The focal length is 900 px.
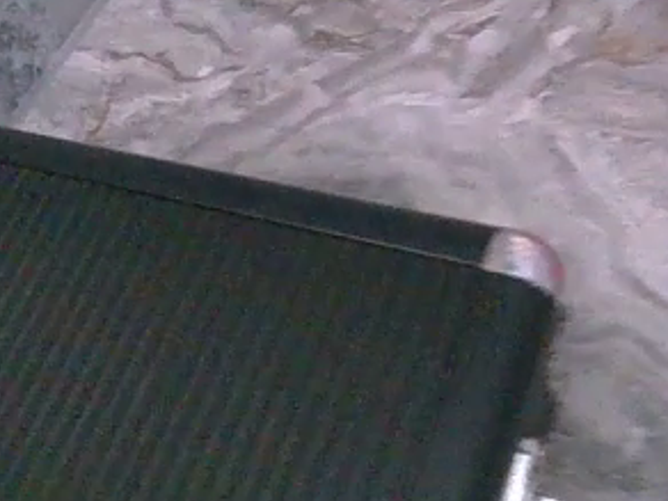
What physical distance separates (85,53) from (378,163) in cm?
13.4

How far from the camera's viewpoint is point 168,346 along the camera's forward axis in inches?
7.66

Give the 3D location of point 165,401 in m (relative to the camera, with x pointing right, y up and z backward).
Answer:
(-0.035, -0.031, -0.189)

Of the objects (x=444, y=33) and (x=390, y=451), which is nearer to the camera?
(x=390, y=451)

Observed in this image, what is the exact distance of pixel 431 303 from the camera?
18.4cm

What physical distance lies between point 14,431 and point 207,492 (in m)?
0.048

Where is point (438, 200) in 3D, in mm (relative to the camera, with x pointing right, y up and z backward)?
(32, 16, -275)

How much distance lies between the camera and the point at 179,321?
19.7 centimetres

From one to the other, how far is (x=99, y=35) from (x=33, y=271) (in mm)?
162

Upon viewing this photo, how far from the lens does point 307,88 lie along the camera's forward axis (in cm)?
31.0

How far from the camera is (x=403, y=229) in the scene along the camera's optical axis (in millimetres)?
194

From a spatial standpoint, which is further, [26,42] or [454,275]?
[26,42]

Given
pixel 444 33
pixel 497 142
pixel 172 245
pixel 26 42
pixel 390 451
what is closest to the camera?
pixel 390 451

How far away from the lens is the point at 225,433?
181 mm

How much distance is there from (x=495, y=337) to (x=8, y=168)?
135mm

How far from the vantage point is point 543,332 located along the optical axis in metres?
0.180

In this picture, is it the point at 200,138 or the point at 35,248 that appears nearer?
the point at 35,248

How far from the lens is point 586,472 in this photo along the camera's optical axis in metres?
0.226

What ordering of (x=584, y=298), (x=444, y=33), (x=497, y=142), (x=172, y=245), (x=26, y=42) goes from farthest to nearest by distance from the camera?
(x=26, y=42) → (x=444, y=33) → (x=497, y=142) → (x=584, y=298) → (x=172, y=245)

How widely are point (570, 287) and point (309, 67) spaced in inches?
4.84

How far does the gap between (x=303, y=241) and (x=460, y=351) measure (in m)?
0.045

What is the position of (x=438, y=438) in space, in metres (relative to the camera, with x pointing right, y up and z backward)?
(0.020, -0.035, -0.170)

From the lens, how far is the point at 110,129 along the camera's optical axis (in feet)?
1.057
